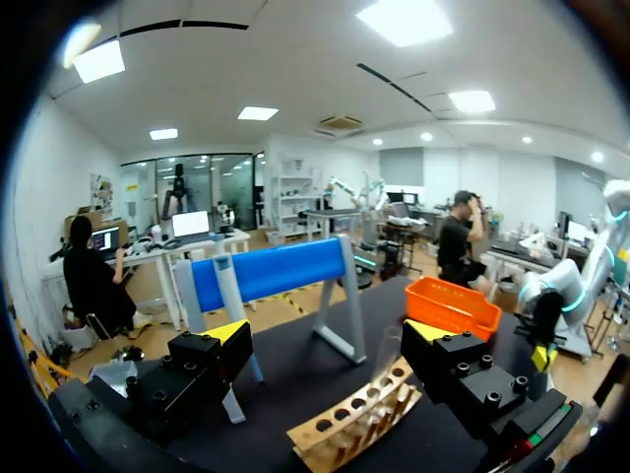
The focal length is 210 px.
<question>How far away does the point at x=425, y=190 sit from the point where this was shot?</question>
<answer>16.6 ft.</answer>
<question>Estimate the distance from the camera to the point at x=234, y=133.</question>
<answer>13.5 ft.</answer>
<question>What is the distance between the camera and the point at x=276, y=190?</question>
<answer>15.2 ft.</answer>
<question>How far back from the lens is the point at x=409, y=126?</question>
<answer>11.2 ft.</answer>
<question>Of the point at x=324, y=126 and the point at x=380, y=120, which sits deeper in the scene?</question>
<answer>The point at x=324, y=126.</answer>
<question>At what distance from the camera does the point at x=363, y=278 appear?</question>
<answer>6.0 ft.</answer>
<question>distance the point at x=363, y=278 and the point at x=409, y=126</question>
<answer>11.0 ft.</answer>
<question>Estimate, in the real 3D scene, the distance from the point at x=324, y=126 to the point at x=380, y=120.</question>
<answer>4.1 ft.</answer>
